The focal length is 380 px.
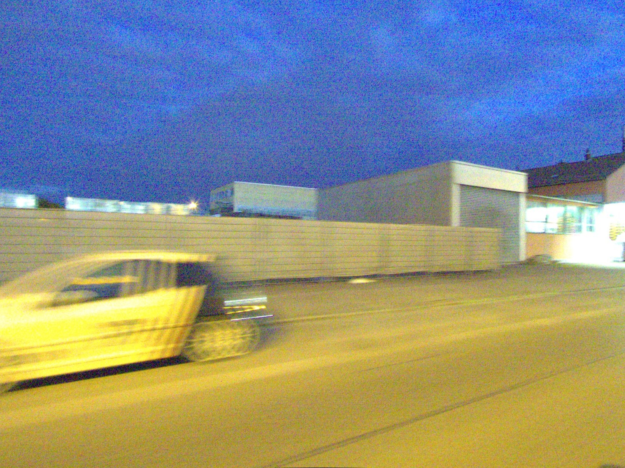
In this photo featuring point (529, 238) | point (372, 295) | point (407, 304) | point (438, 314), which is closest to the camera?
point (438, 314)

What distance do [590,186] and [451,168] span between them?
2844 centimetres

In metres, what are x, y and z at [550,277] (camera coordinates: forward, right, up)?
(16.22, 10.24, -1.82)

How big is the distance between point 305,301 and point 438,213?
47.1 feet

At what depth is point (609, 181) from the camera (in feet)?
127

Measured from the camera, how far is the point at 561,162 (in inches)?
1954

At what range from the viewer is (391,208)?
993 inches

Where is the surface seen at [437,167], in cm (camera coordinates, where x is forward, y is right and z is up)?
(2179, 717, 364)

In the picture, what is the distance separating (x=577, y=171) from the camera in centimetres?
4269

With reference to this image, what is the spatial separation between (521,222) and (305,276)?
17710mm

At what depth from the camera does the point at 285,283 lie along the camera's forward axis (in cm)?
1294

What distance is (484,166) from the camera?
73.0 ft

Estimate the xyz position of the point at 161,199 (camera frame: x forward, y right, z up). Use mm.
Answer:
(51452, -19857, 4428)

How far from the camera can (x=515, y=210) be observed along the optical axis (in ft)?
78.1

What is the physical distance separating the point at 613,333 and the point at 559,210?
24.3 m

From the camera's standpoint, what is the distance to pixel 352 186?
2915 cm

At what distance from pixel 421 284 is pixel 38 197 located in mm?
49706

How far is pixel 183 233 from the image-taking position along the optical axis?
10950 millimetres

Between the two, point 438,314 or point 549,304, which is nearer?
point 438,314

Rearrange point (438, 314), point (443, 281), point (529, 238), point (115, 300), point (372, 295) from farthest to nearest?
point (529, 238) > point (443, 281) > point (372, 295) > point (438, 314) > point (115, 300)

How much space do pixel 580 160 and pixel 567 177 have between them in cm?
576

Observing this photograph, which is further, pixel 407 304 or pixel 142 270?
pixel 407 304

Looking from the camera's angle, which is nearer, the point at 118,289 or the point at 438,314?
the point at 118,289
